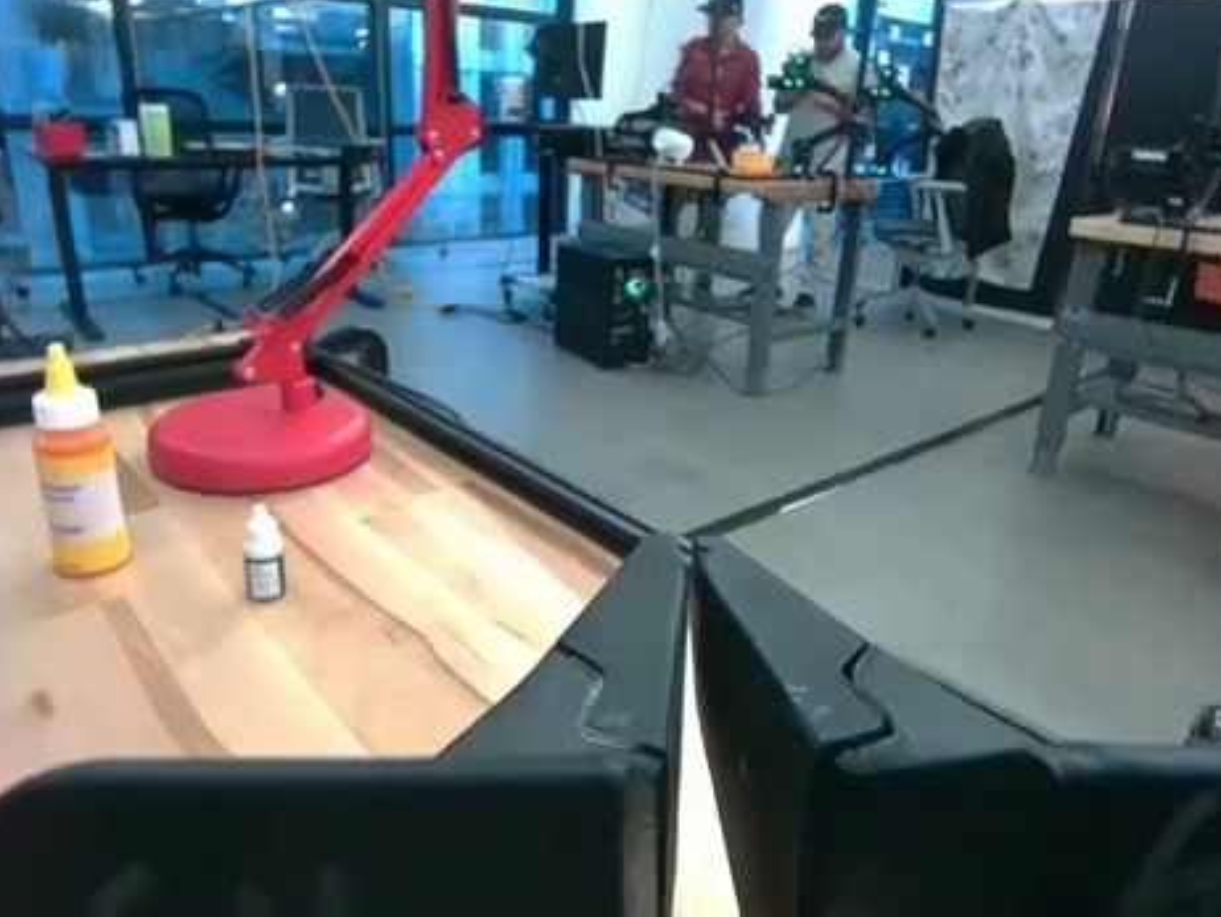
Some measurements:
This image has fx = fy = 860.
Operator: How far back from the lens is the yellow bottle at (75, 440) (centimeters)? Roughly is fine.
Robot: 43 cm.
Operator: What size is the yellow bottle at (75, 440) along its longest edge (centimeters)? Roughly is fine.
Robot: It measures roughly 12 cm.
